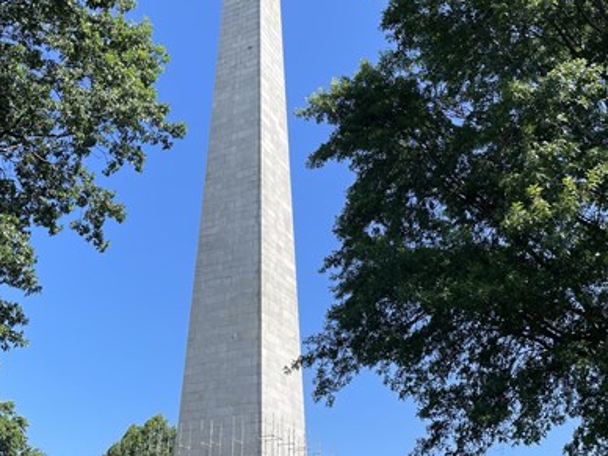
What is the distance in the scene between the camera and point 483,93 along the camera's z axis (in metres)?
13.2

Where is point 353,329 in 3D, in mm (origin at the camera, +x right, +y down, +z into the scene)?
(922, 1914, 13586)

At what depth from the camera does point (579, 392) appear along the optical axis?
11259mm

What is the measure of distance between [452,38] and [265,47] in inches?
518

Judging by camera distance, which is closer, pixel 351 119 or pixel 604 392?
pixel 604 392

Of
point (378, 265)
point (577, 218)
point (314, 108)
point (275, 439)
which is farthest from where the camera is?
point (275, 439)

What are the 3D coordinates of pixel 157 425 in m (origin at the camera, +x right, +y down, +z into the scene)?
(-9.61, 12.94, 46.86)

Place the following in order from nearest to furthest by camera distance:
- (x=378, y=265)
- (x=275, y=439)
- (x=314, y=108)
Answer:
(x=378, y=265) < (x=314, y=108) < (x=275, y=439)

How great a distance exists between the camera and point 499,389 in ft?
38.9

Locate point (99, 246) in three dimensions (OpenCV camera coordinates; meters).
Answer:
(-4.59, 0.42, 15.94)

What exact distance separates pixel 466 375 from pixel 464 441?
129 cm

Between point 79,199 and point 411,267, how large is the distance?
7.60 m

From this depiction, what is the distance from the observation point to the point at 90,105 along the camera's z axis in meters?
14.1

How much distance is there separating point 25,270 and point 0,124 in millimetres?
2983

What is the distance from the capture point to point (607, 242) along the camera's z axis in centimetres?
1066

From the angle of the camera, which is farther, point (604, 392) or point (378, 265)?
point (378, 265)

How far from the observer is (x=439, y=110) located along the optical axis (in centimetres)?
1447

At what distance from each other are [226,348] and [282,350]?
5.67 ft

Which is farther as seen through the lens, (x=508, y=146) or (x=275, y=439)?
(x=275, y=439)

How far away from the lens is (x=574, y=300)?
11.1 meters

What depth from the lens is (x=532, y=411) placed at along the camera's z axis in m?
11.9

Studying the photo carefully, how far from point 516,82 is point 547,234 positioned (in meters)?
2.77

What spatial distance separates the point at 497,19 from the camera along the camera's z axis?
12553 mm
